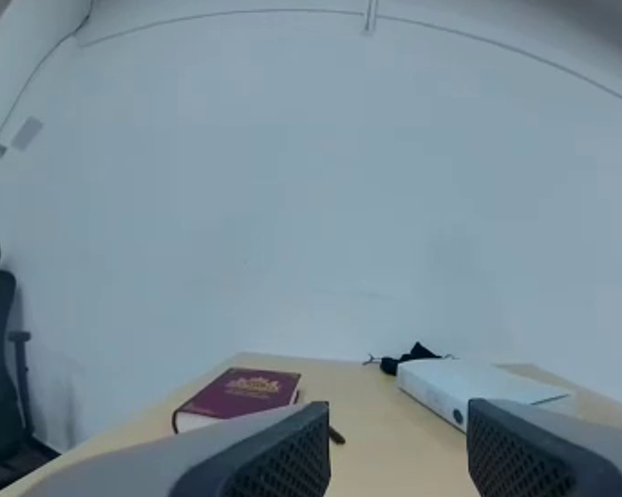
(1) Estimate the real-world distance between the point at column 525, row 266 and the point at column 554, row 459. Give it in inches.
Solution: 38.4in
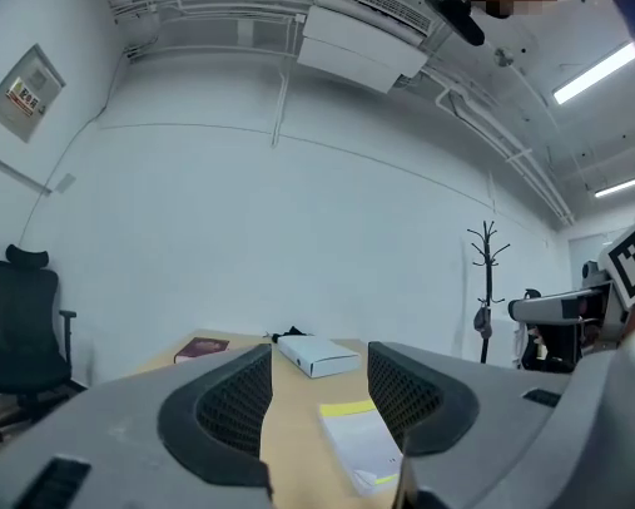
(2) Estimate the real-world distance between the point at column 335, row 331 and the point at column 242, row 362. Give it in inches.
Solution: 45.9in
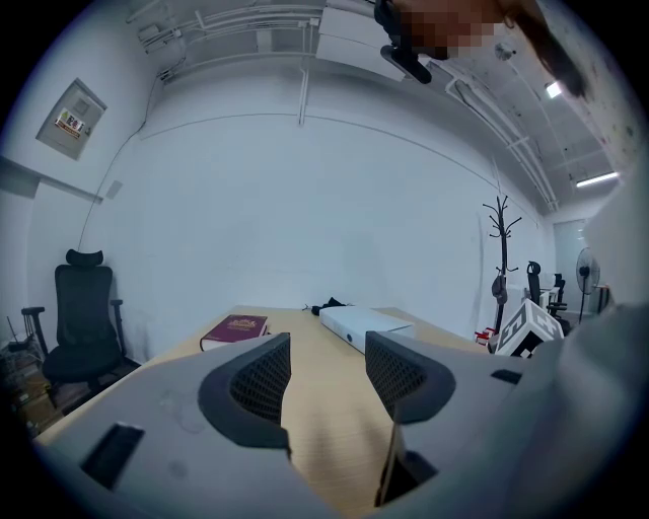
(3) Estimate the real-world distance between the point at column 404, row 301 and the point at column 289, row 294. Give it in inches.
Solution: 29.8in
